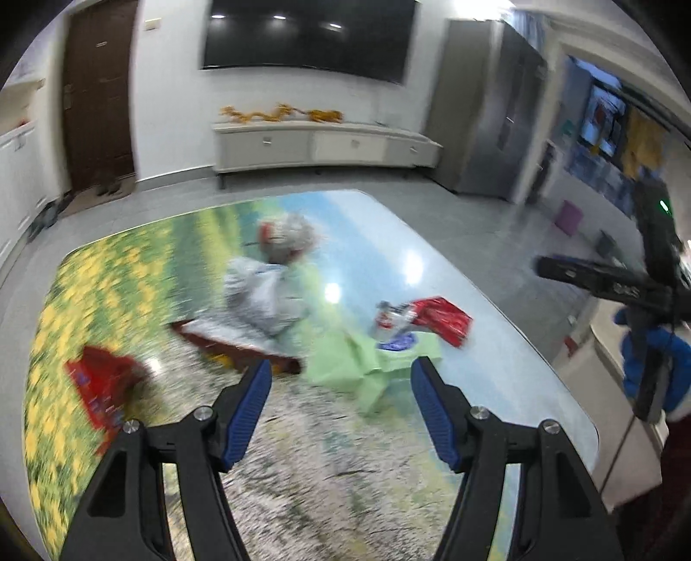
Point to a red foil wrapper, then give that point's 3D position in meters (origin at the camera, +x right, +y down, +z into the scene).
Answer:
[441,319], at (0.099, 0.029, 0.252)

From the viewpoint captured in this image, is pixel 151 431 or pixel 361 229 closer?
pixel 151 431

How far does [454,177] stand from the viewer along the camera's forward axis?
2.04m

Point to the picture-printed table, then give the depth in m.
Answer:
(497, 371), 0.234 m

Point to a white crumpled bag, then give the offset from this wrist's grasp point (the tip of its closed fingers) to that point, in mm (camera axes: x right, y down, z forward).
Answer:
(264, 294), offset (-68, -32, 94)

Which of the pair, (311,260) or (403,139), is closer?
(311,260)

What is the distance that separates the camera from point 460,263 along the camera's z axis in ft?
4.21

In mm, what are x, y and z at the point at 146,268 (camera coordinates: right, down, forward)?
(-244, -28, 265)

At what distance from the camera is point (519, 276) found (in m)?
1.32

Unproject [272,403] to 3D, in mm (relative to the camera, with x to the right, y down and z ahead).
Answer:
(-54, 86, 186)

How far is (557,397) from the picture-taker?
212 mm

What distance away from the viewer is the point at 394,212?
1.59 meters

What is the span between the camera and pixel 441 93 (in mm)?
1789

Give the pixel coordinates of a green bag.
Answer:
(359, 367)

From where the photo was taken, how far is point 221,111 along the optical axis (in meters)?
1.26

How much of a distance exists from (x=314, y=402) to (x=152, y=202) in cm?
176.7

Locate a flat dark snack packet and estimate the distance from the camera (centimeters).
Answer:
[233,350], 18.3 centimeters

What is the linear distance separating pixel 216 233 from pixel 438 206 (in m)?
1.81

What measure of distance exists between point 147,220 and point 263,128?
881mm

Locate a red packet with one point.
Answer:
(104,384)

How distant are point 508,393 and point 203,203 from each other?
1620 millimetres

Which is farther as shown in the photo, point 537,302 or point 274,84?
point 274,84

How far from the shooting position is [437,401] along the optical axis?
83 millimetres
